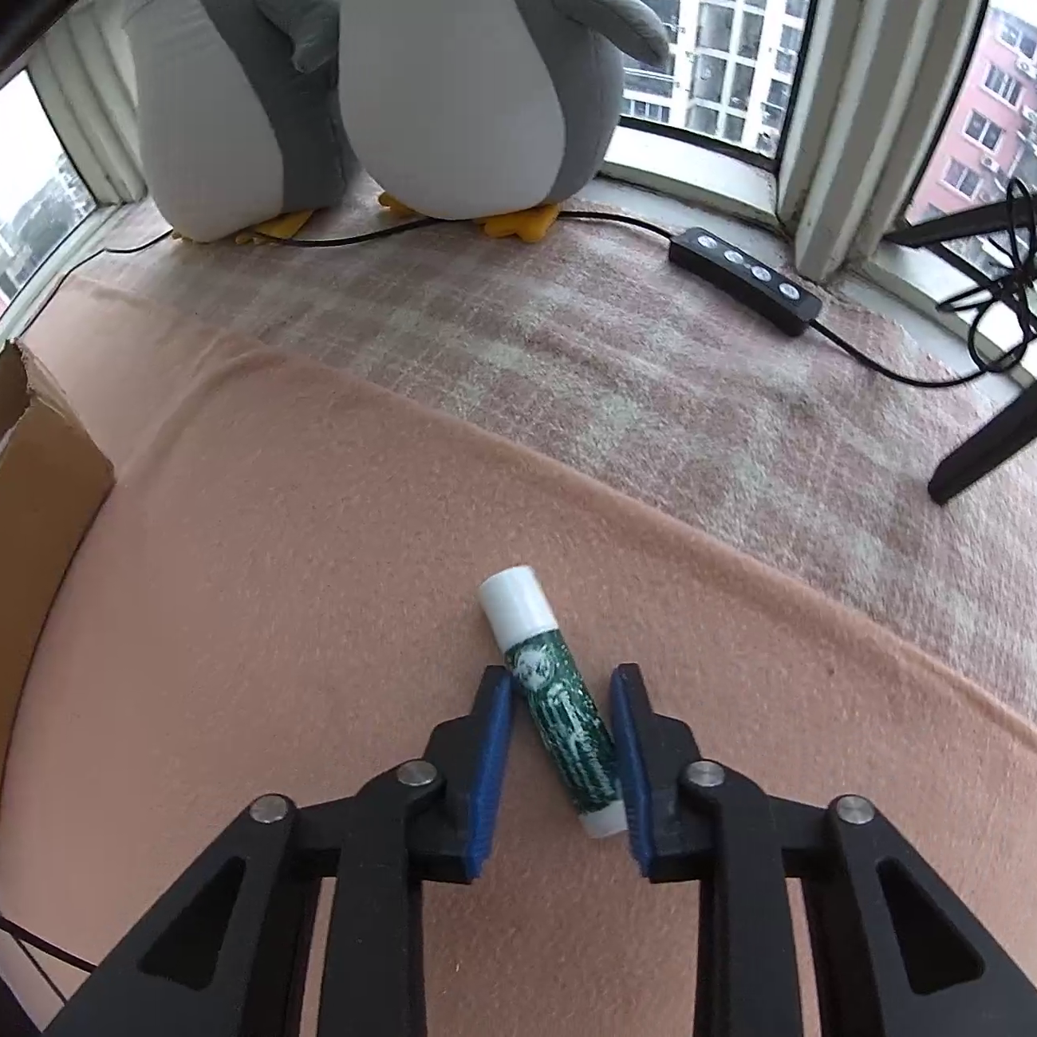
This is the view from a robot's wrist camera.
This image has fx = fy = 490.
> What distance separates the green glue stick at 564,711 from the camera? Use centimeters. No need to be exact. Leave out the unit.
11
